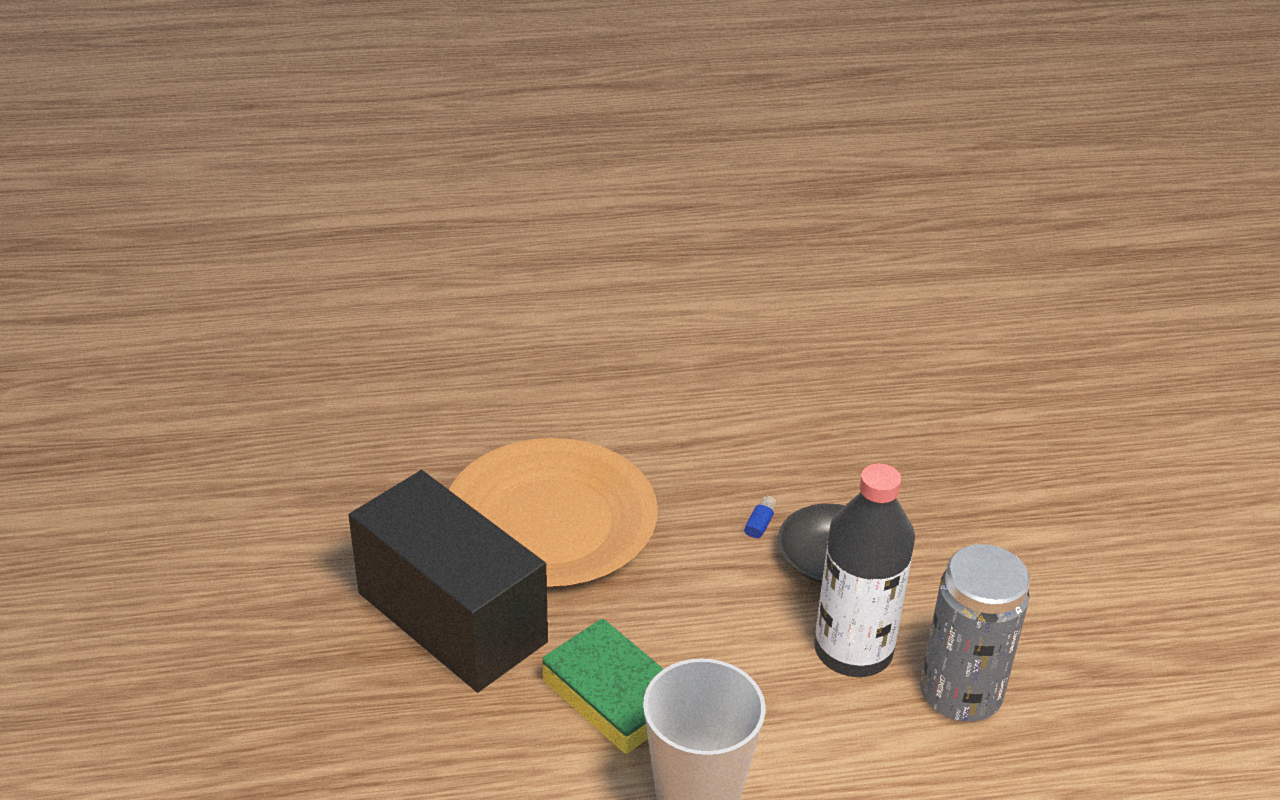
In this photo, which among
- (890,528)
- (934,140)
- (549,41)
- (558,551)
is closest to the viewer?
(890,528)

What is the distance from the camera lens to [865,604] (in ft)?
4.146

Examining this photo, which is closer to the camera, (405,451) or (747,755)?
(747,755)

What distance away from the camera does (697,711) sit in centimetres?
120.6

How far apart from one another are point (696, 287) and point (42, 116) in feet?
2.853

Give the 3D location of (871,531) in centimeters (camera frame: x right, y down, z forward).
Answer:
(17.8, 10.1, 122.9)

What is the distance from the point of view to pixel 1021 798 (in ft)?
4.035

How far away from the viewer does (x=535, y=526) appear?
1441mm

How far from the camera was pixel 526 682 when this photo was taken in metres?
1.307

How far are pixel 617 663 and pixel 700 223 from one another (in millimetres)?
690

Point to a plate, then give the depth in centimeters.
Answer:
(564, 504), 146.4 centimeters

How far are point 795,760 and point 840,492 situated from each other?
0.315 metres

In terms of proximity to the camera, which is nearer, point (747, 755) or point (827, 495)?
point (747, 755)

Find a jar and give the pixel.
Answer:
[975, 632]

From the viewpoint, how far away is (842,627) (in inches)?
50.71

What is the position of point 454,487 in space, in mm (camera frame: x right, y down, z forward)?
(-169, 80, 1457)

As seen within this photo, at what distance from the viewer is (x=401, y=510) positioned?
132.1 centimetres

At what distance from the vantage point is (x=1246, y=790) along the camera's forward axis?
124.0cm

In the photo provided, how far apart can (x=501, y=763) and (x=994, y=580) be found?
15.91 inches
